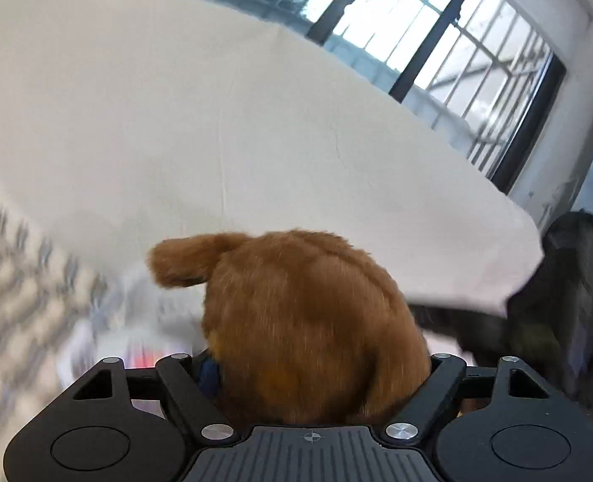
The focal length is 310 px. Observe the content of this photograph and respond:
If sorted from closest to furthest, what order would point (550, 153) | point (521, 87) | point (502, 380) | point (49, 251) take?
1. point (502, 380)
2. point (49, 251)
3. point (550, 153)
4. point (521, 87)

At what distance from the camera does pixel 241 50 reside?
1.360ft

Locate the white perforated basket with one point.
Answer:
(146,300)

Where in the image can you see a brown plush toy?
(310, 329)

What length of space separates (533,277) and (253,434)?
2.583 feet

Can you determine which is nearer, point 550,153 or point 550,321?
point 550,321

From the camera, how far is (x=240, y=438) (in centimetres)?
5.7

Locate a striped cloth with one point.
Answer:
[8,266]

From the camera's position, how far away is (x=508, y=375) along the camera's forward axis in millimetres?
70

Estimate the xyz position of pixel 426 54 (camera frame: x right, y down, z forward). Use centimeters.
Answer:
(43.9, -66.2, 87.6)

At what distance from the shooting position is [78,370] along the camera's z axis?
0.900 feet

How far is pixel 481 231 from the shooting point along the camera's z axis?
508 millimetres

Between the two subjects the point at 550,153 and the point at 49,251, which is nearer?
the point at 49,251

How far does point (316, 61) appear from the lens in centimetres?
43.5

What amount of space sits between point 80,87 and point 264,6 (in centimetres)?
97.8

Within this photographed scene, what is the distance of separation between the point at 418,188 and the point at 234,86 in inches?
13.08

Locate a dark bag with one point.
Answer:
[582,300]

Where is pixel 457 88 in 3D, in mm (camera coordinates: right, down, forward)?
(789, -789, 1279)

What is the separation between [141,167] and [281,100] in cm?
22.9

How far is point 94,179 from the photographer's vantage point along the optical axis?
1.335 ft

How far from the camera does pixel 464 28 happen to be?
1173mm
